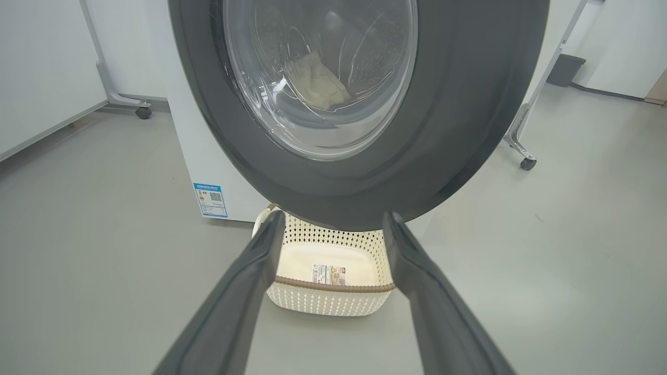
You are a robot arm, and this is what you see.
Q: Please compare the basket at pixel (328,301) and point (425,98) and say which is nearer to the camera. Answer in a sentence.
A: In the depth comparison of the basket at pixel (328,301) and point (425,98), the closer one is point (425,98).
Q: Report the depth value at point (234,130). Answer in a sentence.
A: The distance between the lens and point (234,130) is 0.423 m.
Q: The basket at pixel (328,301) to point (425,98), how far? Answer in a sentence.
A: The distance from the basket at pixel (328,301) to point (425,98) is 0.366 m.
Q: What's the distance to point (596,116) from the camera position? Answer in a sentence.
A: As far as I can tell, point (596,116) is 1.947 m from the camera.
